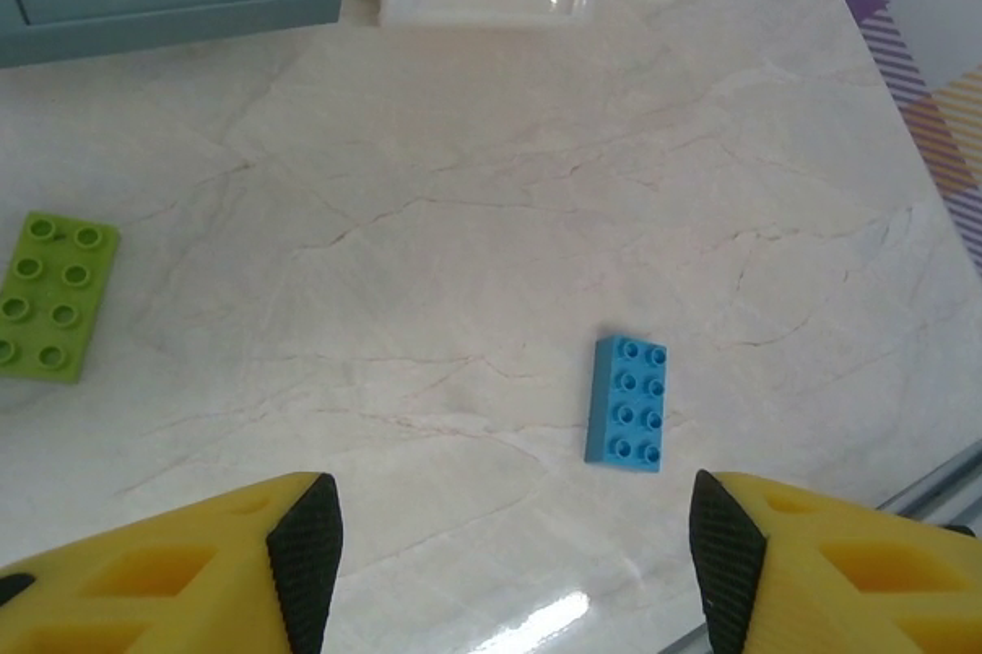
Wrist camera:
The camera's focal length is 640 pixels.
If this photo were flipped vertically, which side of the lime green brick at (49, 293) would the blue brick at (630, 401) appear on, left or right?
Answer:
Right.
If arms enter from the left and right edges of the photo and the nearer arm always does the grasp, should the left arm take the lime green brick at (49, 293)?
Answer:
Yes.
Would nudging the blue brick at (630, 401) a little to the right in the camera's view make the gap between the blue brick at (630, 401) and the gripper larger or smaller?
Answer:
Larger.
